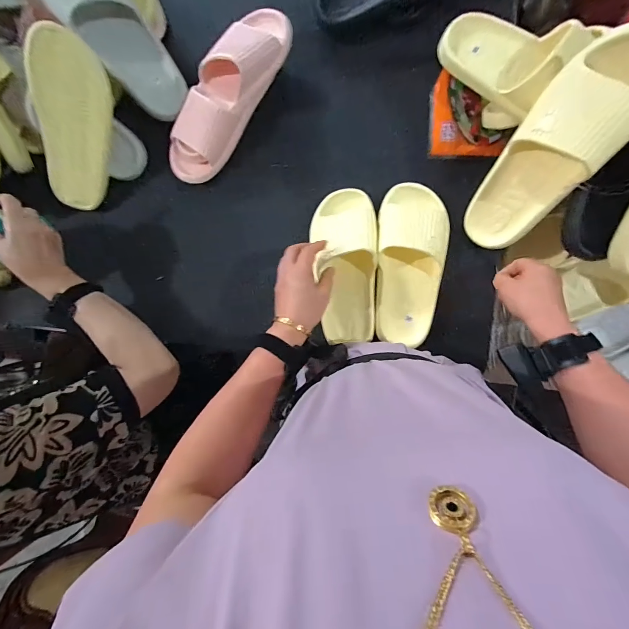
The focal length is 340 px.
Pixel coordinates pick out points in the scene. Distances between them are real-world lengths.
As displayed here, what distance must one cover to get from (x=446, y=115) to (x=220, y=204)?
0.39 m

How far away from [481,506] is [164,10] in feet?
2.84

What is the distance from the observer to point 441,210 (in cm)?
51.4

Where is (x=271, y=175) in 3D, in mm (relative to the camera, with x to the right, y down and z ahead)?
(-76, -244, 593)

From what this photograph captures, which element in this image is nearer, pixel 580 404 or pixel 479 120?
pixel 580 404

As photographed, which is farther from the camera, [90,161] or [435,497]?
[90,161]

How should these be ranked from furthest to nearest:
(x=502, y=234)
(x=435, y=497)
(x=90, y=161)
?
(x=90, y=161), (x=502, y=234), (x=435, y=497)

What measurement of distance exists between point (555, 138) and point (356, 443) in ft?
1.33

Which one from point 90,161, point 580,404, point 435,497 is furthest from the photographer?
point 90,161

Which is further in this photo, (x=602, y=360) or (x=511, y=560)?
(x=602, y=360)

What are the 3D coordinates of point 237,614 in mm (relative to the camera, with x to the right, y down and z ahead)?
(-35, 137, 155)

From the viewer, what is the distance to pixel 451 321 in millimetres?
521

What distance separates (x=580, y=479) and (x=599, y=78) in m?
0.41

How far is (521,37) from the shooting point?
449 mm

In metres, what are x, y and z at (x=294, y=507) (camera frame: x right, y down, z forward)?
(-0.011, 0.105, 0.185)

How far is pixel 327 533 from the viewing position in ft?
0.56

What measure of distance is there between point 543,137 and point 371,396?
363mm

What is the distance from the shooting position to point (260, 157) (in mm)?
585

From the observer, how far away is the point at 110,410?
460 mm

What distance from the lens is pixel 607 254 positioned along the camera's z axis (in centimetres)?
43.5

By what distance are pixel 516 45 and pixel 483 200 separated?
0.20 meters

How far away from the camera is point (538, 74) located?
1.393ft

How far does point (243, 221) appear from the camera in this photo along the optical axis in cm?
60.2
